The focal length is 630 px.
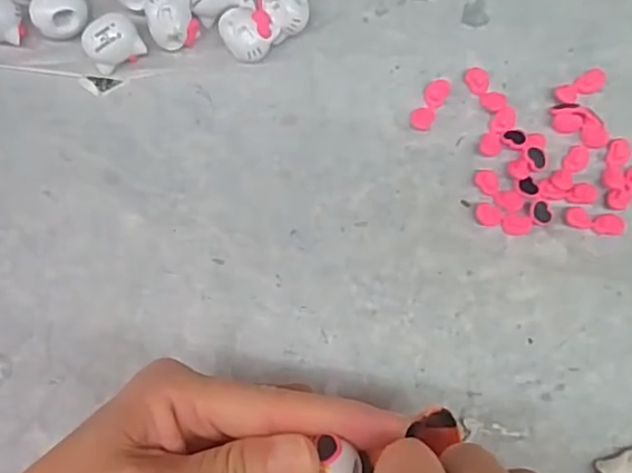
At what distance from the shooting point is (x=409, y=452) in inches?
7.13

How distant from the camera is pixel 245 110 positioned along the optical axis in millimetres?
300

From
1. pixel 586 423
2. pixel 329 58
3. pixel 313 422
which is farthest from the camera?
pixel 329 58

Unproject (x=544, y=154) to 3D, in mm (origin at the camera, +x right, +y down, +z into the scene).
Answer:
(100, -35, 290)

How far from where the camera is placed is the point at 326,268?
0.286 m

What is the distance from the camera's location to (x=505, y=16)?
307 mm

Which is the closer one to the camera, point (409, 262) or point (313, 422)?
point (313, 422)

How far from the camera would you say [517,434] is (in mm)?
270

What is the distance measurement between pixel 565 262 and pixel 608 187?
38 millimetres

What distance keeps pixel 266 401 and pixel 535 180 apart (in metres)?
0.164

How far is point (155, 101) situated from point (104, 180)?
45 mm

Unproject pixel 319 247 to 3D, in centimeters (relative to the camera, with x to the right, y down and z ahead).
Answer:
(0.1, 0.6, 28.7)

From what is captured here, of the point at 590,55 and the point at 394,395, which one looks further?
the point at 590,55

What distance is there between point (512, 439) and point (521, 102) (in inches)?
5.94

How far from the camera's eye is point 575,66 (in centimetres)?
30.4

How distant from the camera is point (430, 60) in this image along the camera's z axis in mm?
302

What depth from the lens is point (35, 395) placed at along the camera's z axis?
0.909ft

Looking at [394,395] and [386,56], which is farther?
[386,56]

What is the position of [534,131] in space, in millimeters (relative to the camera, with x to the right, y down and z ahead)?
(97, -46, 296)

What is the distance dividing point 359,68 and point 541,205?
0.102m

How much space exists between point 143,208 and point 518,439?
7.74 inches

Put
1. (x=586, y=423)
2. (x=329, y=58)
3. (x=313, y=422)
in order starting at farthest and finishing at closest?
1. (x=329, y=58)
2. (x=586, y=423)
3. (x=313, y=422)

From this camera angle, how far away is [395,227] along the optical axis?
0.288 metres
